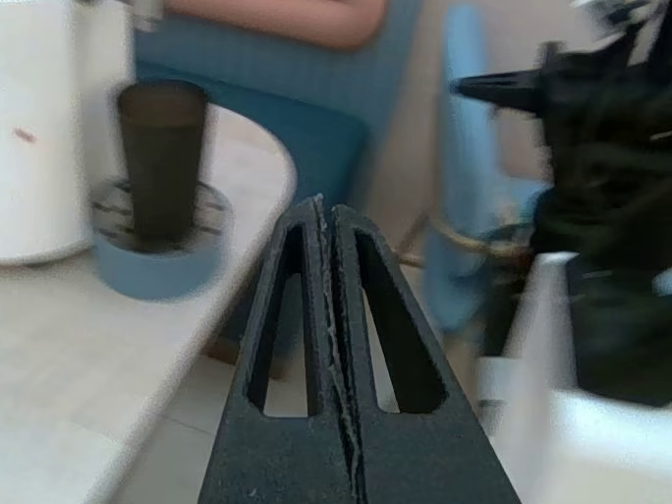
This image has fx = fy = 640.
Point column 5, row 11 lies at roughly 0.409 m from the camera.
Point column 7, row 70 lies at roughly 0.430 m from the camera.
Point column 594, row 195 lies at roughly 0.617 m from the camera.
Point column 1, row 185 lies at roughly 0.479 m from the camera.
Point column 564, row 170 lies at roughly 0.625 m from the camera.
